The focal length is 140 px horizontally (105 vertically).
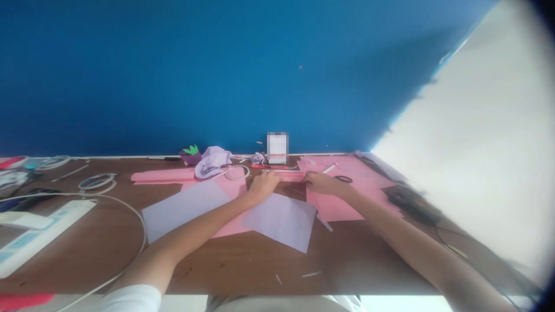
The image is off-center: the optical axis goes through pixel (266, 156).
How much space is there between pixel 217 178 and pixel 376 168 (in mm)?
602

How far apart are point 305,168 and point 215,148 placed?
1.256 ft

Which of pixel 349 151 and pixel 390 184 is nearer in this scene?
pixel 390 184

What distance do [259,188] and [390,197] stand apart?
0.393 metres

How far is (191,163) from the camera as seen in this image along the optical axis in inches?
22.40

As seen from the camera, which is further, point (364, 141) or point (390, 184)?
point (364, 141)

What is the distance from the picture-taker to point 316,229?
1.112 feet

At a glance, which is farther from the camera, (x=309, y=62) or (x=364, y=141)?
(x=364, y=141)

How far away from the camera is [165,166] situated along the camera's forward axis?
1.918ft

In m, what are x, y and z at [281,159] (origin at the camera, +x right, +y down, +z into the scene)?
(0.060, 0.017, 0.528)

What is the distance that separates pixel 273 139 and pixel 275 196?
0.280 metres

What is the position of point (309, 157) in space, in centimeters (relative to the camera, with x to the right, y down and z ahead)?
(19.3, 0.8, 60.8)

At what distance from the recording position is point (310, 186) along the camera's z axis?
403 mm

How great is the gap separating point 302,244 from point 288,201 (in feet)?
0.422

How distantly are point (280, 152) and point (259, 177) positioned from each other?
0.570ft

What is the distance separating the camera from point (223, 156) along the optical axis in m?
0.528

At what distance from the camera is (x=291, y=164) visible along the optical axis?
0.562 meters

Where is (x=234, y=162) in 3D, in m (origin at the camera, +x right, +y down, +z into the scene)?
(-0.139, 0.037, 0.591)

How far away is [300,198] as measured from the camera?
41.7 centimetres

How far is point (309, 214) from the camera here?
0.370m

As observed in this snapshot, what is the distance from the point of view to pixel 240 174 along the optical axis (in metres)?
0.518
